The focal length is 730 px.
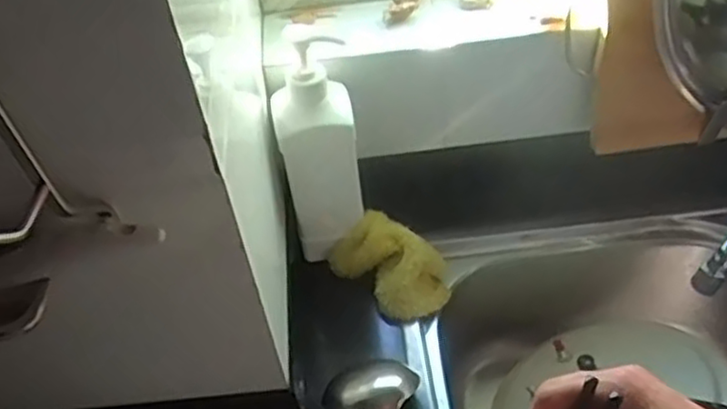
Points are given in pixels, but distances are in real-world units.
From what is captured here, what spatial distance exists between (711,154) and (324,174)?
433mm

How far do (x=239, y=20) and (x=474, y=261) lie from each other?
375 mm

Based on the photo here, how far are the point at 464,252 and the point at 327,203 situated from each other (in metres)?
0.184

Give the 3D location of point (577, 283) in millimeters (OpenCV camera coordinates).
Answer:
(267, 98, 911)

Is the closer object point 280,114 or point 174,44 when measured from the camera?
point 174,44

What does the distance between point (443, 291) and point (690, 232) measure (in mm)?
302

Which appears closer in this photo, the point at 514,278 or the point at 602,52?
the point at 602,52

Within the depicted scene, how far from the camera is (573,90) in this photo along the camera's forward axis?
2.591ft

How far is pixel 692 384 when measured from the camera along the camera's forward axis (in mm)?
819

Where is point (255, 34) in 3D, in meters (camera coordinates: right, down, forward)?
(-0.115, -0.181, 0.781)

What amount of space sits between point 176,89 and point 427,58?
0.403m

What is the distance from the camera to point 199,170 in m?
0.454

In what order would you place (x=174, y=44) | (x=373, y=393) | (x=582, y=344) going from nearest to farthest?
(x=174, y=44) < (x=373, y=393) < (x=582, y=344)

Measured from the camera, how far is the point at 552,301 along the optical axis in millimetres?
939

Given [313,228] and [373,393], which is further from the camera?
[313,228]

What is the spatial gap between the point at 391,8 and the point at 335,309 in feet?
1.330

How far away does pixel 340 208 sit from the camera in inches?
31.05

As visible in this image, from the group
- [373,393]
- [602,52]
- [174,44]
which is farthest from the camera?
[602,52]

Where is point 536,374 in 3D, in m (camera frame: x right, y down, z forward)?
(0.206, 0.203, 0.870)

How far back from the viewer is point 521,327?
3.201ft

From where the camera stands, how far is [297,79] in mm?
696

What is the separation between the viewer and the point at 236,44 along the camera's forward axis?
0.760 meters

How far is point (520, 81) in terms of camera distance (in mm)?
787
